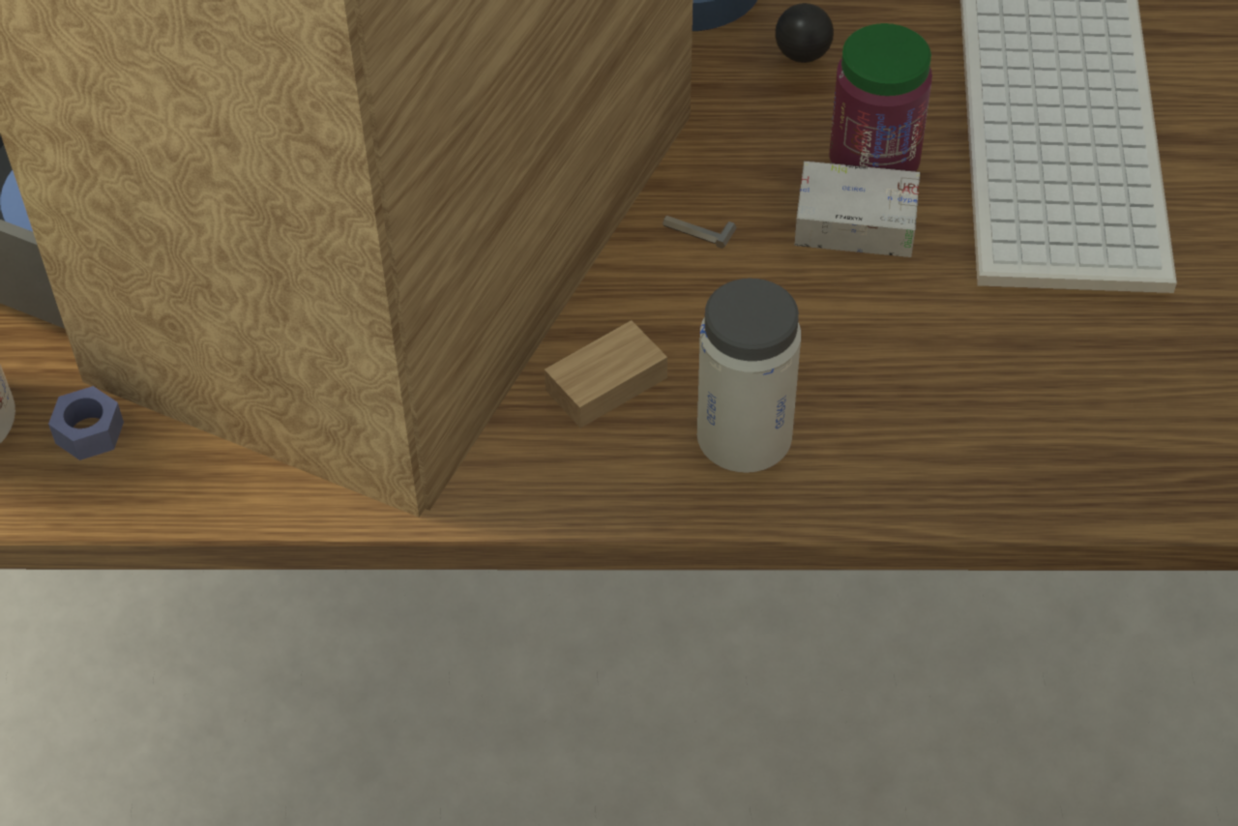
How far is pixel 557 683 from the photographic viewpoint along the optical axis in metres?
2.334

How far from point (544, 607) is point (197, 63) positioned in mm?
1387

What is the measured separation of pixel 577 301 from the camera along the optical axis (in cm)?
141.8

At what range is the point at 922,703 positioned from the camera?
2313 millimetres

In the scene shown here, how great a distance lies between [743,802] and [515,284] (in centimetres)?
106.7

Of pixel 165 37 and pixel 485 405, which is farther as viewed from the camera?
pixel 485 405

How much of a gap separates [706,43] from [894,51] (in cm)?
20.2

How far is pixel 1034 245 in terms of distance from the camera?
1423 millimetres

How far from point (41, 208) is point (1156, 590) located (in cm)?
152.8

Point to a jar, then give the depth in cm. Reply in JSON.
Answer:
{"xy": [748, 374], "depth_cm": 124.6}

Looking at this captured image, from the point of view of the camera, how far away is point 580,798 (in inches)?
88.43

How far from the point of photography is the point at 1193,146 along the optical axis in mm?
1502

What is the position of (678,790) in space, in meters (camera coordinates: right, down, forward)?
(0.063, 0.400, 2.251)

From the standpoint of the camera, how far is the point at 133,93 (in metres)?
1.116

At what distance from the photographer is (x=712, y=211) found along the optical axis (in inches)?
57.81

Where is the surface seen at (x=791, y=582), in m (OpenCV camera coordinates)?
(0.196, 0.193, 2.412)

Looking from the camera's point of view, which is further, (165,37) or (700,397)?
(700,397)

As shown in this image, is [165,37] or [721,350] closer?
[165,37]
